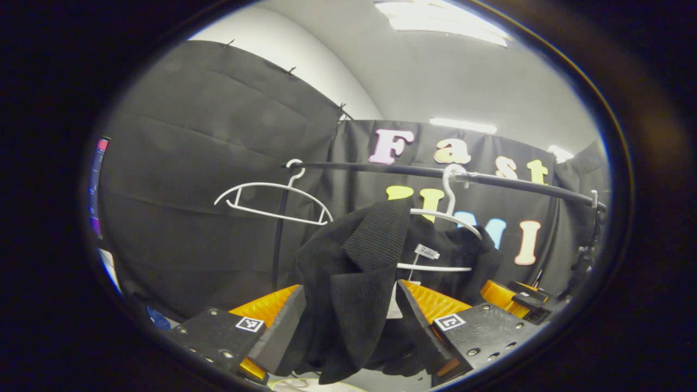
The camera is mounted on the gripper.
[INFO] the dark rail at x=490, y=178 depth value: 20.5 centimeters
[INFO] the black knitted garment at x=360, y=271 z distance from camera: 17.1 centimeters
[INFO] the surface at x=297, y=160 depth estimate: 49.3 centimeters
